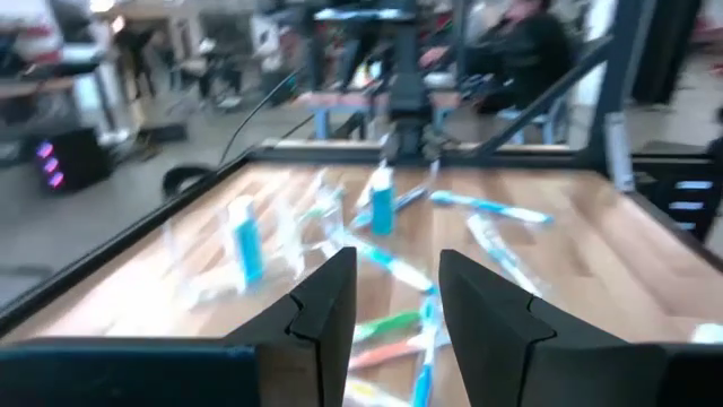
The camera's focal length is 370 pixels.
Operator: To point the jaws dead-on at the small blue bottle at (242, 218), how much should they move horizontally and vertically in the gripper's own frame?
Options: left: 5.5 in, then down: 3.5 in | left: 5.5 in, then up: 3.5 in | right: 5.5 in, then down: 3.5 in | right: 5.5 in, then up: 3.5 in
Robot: left: 5.5 in, then down: 3.5 in
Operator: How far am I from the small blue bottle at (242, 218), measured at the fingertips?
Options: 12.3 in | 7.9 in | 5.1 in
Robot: 12.3 in
